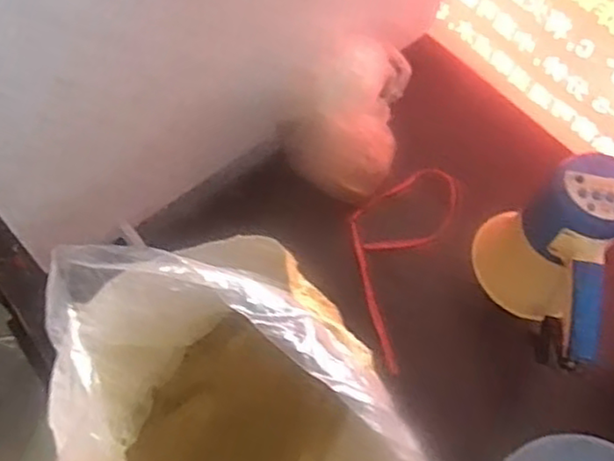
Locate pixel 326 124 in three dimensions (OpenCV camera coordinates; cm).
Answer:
(1.9, -12.3, 73.1)

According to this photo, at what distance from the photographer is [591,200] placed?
2.030 ft

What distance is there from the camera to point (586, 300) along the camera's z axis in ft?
2.088

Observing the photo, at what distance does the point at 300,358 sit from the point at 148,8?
317 millimetres

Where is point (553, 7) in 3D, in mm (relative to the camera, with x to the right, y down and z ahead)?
(353, -326, 935)

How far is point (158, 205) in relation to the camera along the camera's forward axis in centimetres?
77.0

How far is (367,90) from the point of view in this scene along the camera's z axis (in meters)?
0.695

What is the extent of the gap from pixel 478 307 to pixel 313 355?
48.2 cm

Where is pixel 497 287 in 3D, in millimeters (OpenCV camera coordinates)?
(215, 58, 792)

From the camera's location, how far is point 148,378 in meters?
0.468

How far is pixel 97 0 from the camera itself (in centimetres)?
46.1

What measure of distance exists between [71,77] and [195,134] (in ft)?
0.758

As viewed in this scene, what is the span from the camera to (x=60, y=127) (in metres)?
0.545

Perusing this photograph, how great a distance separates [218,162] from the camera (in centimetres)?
80.3

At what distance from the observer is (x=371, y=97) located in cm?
70.8
